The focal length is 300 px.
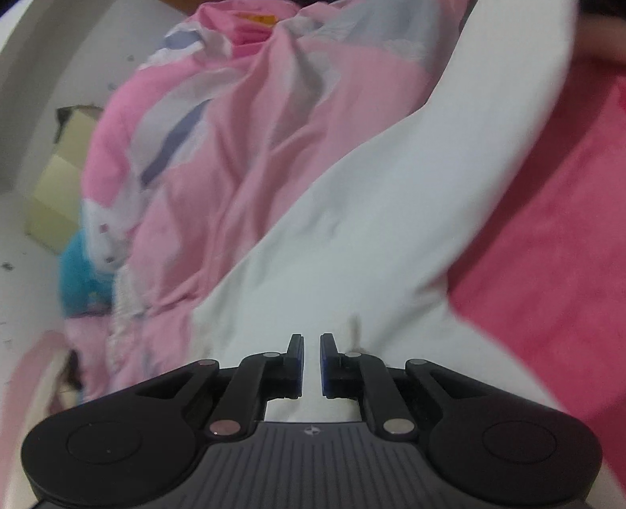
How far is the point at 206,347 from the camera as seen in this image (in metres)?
0.334

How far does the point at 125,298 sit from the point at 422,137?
0.711 meters

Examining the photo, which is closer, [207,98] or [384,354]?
[384,354]

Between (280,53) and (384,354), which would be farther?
(280,53)

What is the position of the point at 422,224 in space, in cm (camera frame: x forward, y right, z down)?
(16.2, 6.2, -1.8)

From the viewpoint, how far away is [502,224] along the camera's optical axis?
140mm

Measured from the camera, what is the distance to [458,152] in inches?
6.08

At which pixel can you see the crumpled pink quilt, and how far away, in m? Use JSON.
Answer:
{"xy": [219, 156], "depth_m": 0.351}

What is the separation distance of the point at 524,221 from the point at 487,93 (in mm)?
81

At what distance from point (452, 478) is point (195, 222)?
41.4 cm

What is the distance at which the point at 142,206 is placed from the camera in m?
0.581

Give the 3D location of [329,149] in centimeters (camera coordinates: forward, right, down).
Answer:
(28.8, 1.6, -10.5)

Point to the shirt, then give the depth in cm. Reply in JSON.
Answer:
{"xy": [395, 204], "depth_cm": 19.6}

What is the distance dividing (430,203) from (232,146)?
27.0 centimetres

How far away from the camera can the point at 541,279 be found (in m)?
0.109

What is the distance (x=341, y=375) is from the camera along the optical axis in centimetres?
9.0

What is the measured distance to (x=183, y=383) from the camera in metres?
0.075

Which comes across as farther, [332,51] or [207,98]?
[207,98]

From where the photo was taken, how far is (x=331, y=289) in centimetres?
21.1
